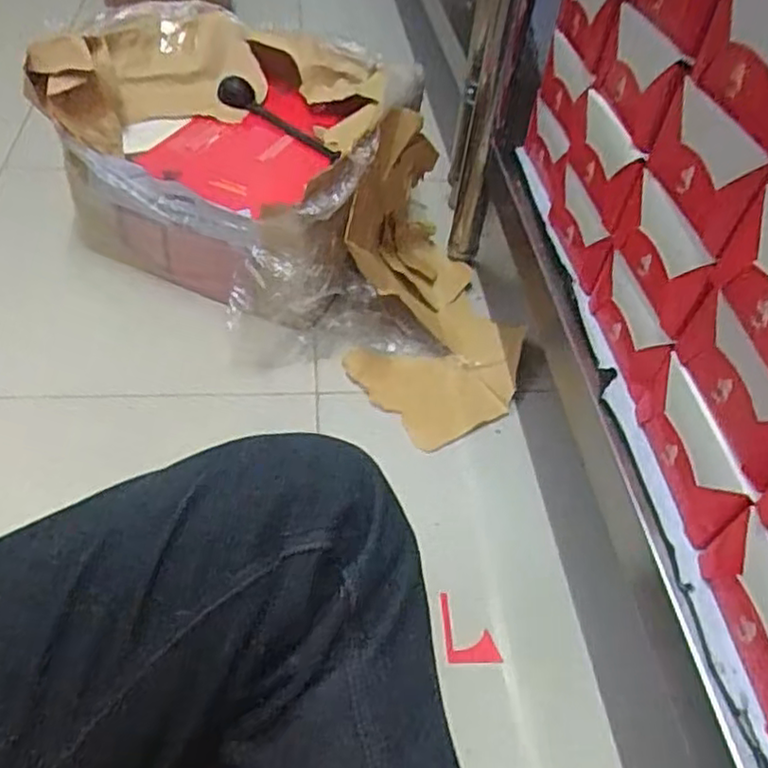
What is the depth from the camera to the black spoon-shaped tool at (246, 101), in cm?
79.1
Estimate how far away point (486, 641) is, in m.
0.553
